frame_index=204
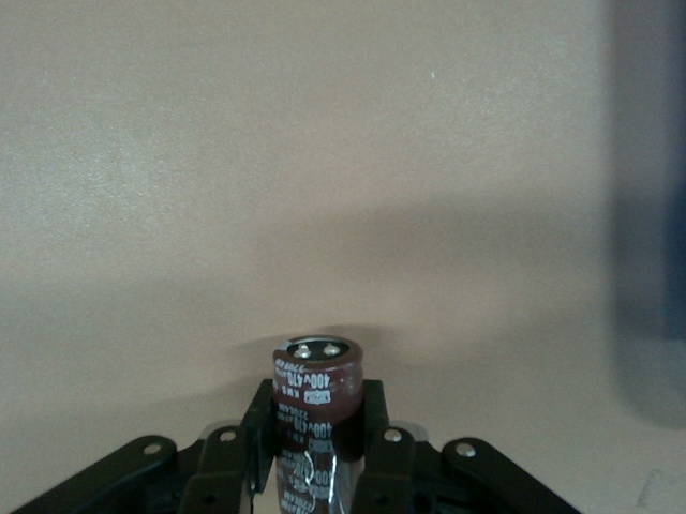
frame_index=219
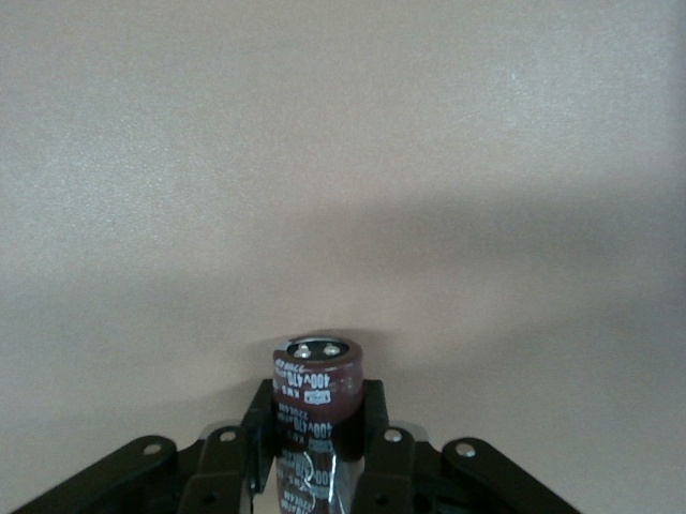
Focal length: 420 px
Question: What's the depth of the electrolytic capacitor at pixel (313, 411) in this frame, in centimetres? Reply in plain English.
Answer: Roughly 12.8 centimetres.

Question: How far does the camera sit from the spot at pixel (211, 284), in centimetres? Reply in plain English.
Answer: It's 15.9 centimetres away.

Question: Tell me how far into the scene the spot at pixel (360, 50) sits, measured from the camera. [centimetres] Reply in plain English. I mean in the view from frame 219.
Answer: Somewhere near 14.9 centimetres.

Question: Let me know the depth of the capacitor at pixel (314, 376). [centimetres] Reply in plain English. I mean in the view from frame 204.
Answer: It's roughly 12.6 centimetres from the lens.

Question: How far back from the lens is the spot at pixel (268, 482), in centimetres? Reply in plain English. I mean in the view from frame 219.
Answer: Roughly 17.2 centimetres from the viewpoint.

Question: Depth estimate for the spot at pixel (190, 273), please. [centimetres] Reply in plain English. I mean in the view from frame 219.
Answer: 15.8 centimetres or so.

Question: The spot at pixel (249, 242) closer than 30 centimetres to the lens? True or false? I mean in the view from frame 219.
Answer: true

